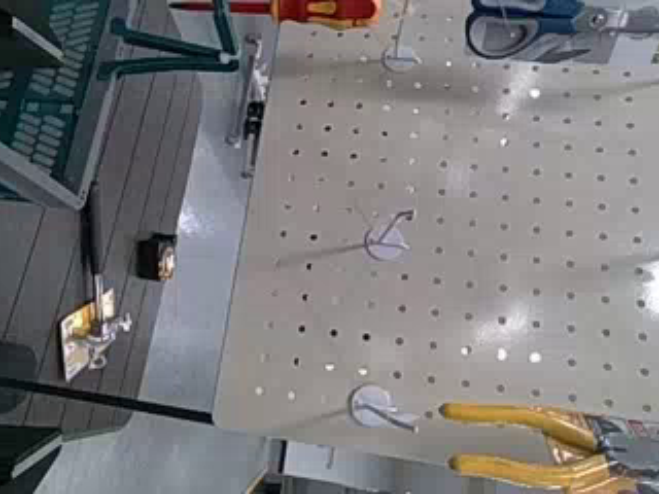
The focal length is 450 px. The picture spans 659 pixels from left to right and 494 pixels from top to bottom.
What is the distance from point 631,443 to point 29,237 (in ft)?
1.994

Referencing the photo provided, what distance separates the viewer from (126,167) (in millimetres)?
705

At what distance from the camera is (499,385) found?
0.388 metres

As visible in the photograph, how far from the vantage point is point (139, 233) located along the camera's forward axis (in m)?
0.773

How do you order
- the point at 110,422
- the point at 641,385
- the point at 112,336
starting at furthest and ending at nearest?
the point at 110,422, the point at 112,336, the point at 641,385

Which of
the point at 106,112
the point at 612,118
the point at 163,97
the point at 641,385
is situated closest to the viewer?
the point at 106,112

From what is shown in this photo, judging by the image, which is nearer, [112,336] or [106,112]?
[106,112]

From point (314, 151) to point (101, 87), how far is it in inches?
7.92

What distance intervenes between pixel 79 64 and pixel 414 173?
321mm

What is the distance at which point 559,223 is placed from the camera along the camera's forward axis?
0.428 meters

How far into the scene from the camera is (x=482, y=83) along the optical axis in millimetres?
468

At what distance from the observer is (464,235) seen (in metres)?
0.425

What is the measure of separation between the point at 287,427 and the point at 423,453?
115 mm

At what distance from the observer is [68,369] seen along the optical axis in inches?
23.21

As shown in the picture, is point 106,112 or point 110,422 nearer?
point 106,112

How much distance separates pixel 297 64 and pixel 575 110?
28.3 cm

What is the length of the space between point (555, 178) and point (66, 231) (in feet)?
1.920

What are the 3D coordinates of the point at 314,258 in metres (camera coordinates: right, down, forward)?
(-0.015, 0.011, 0.419)

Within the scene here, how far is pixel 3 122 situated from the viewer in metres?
0.359

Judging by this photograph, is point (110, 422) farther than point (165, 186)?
No

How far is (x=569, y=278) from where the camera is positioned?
1.356ft

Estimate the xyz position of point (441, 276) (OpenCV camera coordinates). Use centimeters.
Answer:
(10.0, 2.7, 41.4)

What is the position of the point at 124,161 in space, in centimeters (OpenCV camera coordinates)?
(-33.3, -13.9, 69.6)
